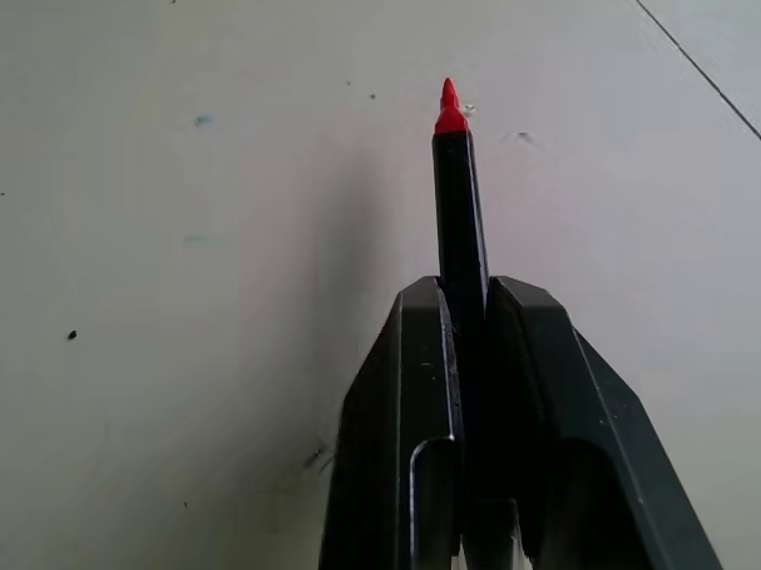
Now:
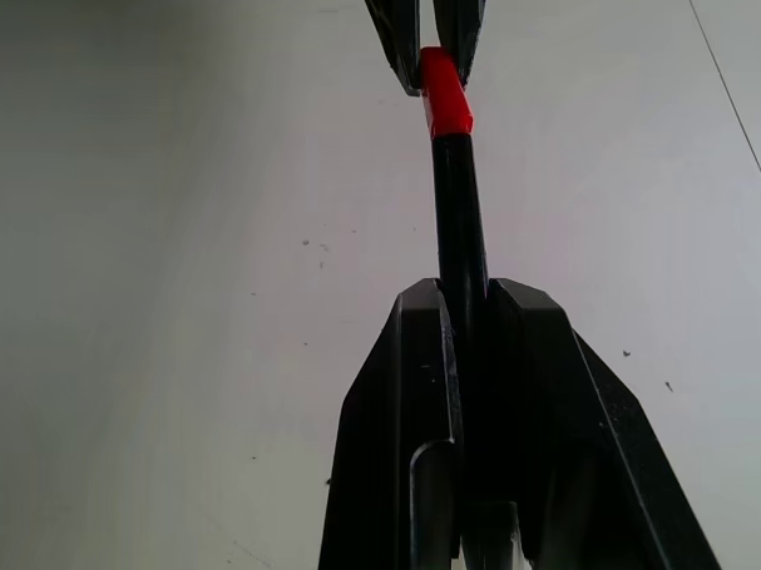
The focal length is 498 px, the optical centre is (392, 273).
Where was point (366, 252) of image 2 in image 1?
[112, 81]
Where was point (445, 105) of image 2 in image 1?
moved
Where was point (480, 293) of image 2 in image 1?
on the gripper
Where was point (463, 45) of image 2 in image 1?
moved
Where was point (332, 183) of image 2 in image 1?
[51, 18]
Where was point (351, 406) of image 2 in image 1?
on the gripper
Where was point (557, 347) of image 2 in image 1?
on the gripper
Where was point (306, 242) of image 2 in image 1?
[23, 83]
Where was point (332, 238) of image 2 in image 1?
[61, 74]
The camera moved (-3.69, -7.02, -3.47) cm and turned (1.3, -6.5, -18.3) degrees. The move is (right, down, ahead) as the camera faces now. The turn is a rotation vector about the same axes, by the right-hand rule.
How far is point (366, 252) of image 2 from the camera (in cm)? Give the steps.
In image 1: (112, 81)
Lens distortion: small
Corrected for the turn = (112, 81) rotated by (-1.3, 6.5, 18.3) degrees = (250, 37)
Disparity in y = 37 - 252 = -215 px
Pixels from centre = 37 - 273 = -236 px
Depth = (focal length × move down - pixels from centre × move ahead) / disparity = (498 × (-7.02) - (-236) × (-3.47)) / (-215) = (-3495.96 - 818.92) / (-215) = -4314.88 / (-215) = 20.1 cm
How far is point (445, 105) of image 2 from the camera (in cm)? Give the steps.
In image 1: it moved, so can't triangulate
Depth ≈ 11.0 cm
